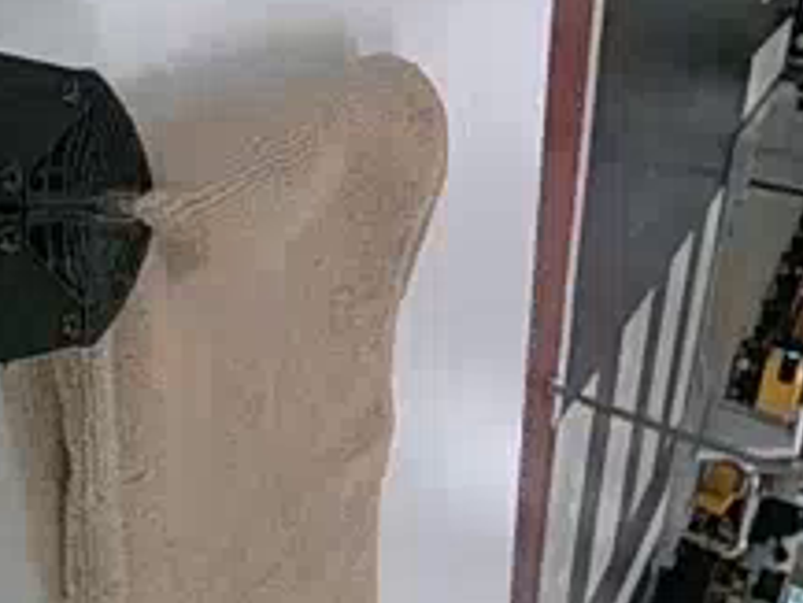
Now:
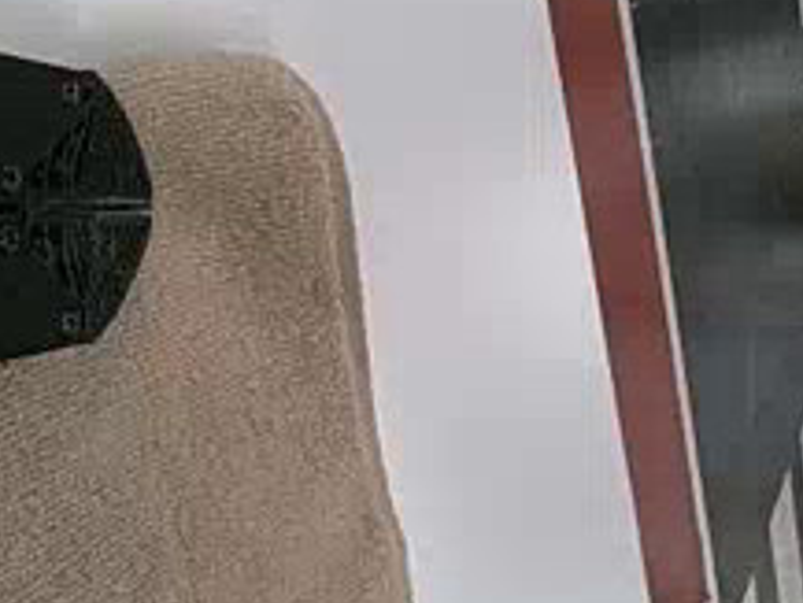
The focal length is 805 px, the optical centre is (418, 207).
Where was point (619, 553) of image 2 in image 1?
[520, 197]
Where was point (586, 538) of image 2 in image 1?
[495, 167]
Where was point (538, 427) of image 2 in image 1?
[476, 38]
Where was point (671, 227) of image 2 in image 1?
[608, 37]
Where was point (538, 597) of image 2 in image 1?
[443, 194]
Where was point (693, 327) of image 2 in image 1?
[604, 138]
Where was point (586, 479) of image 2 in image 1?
[507, 113]
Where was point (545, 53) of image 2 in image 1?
out of view
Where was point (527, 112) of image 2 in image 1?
out of view
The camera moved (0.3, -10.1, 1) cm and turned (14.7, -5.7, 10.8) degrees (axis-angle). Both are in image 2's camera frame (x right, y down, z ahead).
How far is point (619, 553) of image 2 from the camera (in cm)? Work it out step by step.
Same point in image 1: (520, 197)
Lens distortion: small
With the camera's turn undone = (520, 197) rotated by (-14.7, 5.7, -10.8) degrees = (623, 380)
Shift in y = 380 - 553 = -173 px
Pixels from centre = 380 - 207 = 173 px
Depth = (focal length · move down - pixels from centre · move ahead) / shift = (805 · (-10.1) - 173 · 1) / (-173) = (-8130.5 - 173) / (-173) = -8303.5 / (-173) = 48.0 cm
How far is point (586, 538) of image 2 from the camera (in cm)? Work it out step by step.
Same point in image 1: (495, 167)
Lens distortion: small
With the camera's turn undone = (495, 167) rotated by (-14.7, 5.7, -10.8) degrees = (590, 354)
Shift in y = 354 - 538 = -184 px
Pixels from centre = 354 - 207 = 147 px
Depth = (focal length · move down - pixels from centre · move ahead) / shift = (805 · (-10.1) - 147 · 1) / (-184) = (-8130.5 - 147) / (-184) = -8277.5 / (-184) = 45.0 cm
